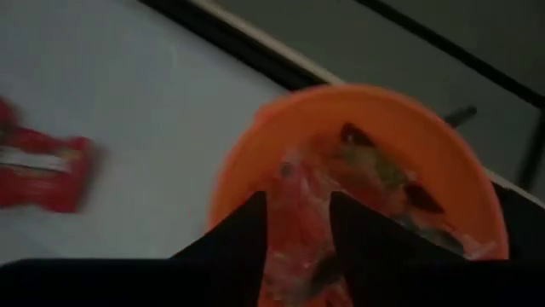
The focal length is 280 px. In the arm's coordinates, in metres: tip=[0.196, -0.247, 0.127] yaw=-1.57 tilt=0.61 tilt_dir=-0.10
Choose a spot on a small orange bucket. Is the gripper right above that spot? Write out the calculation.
Small orange bucket: at (411, 135)
Going straight down, the gripper lands at: (275, 215)
Offset right in the image ≈ 0.076 m
Offset up in the image ≈ 0.045 m
Image right, in the arm's axes = (cos(yaw), sin(yaw)) = (cos(-1.57), sin(-1.57)) = (0.001, -1.000)
Image up, in the arm's axes = (-sin(yaw), cos(yaw)) = (1.000, 0.001)
Move = offset right * image right + offset up * image up = 0.076 * (0.001, -1.000) + 0.045 * (1.000, 0.001) = (0.045, -0.076) m
Target = tip + move = (0.196, -0.247) + (0.045, -0.076) = (0.241, -0.323) m
Length of the move = sqrt(0.045^2 + (-0.076)^2) = 0.088 m
Lined up (within 0.02 m)? 0.088 >= 0.02, so no
